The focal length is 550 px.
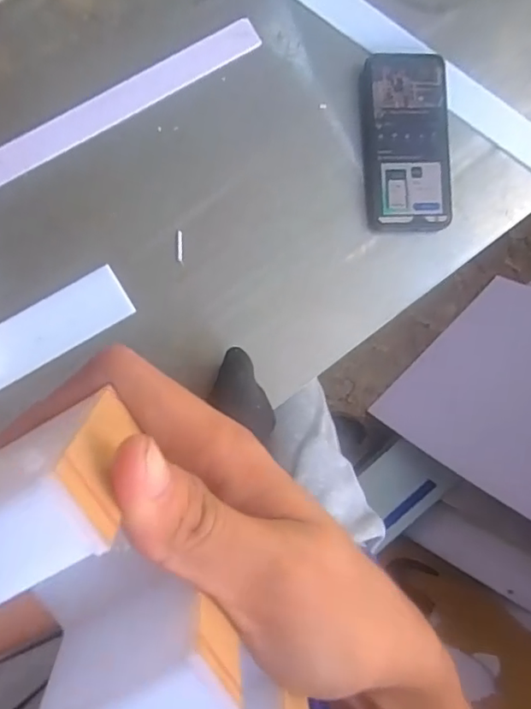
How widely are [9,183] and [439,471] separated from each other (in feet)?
3.390

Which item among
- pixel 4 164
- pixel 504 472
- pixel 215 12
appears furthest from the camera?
pixel 504 472

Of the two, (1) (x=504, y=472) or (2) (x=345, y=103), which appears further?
(1) (x=504, y=472)

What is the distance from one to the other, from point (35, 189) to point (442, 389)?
108.7cm

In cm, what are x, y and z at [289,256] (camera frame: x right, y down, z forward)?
(2.2, -9.2, 53.0)

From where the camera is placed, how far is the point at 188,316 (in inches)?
19.92

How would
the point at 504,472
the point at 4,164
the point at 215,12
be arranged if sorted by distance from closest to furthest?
the point at 4,164, the point at 215,12, the point at 504,472

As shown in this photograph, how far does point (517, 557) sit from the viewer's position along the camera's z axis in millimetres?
1045

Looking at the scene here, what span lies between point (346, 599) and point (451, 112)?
0.539 metres

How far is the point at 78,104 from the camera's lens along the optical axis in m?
0.499

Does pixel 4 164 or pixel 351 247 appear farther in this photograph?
pixel 351 247

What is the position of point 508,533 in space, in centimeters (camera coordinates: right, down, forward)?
(47.2, 35.0, 107.3)

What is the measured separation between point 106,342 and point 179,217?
133mm

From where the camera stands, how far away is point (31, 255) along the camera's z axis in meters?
0.484

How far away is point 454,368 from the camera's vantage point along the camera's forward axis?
1.392 meters

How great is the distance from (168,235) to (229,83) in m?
0.156

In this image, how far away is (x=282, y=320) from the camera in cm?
52.9

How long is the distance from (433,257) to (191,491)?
479 mm

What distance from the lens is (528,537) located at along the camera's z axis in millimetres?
1047

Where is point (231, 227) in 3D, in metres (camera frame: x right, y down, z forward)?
(-0.032, -0.117, 0.520)

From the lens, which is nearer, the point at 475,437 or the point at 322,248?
the point at 322,248

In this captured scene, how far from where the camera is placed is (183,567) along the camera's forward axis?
12.1 centimetres

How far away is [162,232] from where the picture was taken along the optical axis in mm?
509
